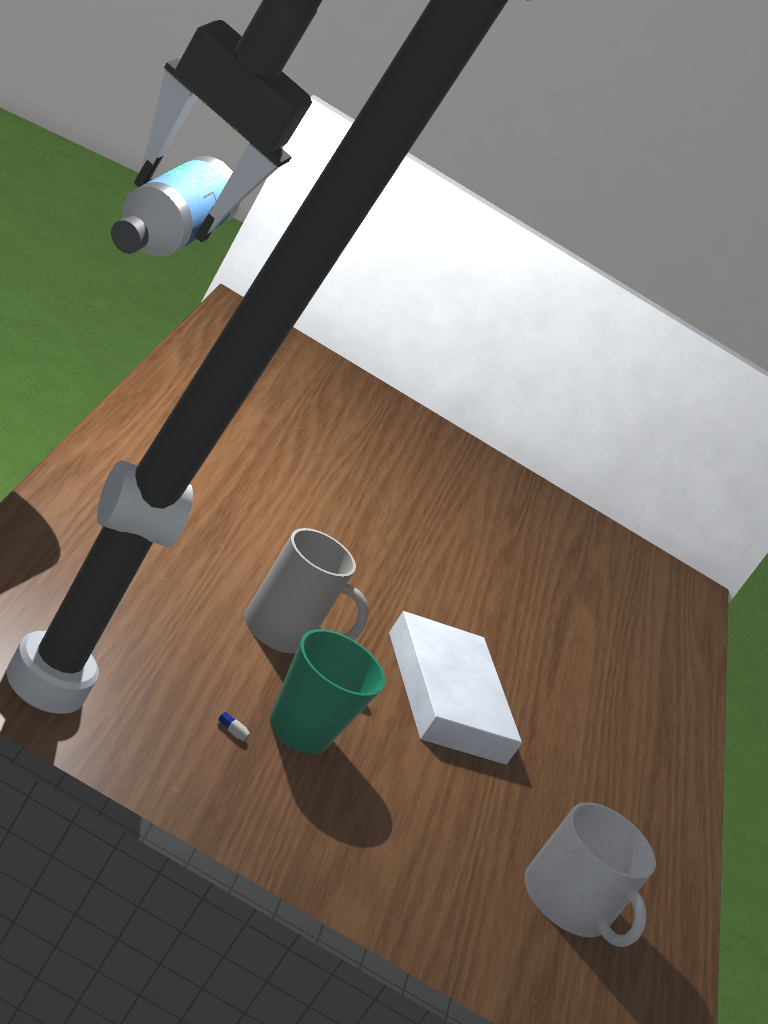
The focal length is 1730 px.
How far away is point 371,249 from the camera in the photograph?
7.247 ft

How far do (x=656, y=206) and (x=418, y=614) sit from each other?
112.64 inches

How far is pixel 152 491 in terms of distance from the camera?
1.300m

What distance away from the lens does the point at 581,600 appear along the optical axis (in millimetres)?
2050

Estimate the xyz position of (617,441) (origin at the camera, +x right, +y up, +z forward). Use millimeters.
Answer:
(303, 91, 2248)

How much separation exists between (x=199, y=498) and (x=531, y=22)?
2.721 meters

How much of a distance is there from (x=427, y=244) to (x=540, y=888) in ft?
3.131

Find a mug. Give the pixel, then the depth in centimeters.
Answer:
[588, 881], 148.7 centimeters

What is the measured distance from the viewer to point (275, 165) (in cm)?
145.9

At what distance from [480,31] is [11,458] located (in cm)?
203.5

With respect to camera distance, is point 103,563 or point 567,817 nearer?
point 103,563

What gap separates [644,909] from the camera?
1476 mm

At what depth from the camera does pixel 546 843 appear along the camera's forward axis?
153.6 centimetres

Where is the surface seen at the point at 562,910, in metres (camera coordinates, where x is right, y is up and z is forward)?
(0.155, -0.346, 1.504)

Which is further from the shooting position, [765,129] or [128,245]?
[765,129]

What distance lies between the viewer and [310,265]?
3.837ft

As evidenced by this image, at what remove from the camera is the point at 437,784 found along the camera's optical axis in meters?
1.591

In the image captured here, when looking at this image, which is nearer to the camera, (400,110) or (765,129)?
(400,110)

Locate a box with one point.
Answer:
[454, 688]
